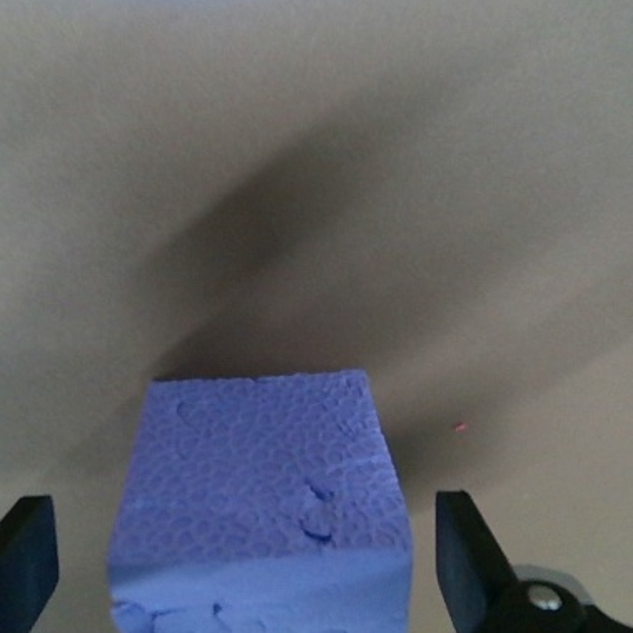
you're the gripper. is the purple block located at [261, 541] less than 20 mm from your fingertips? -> no
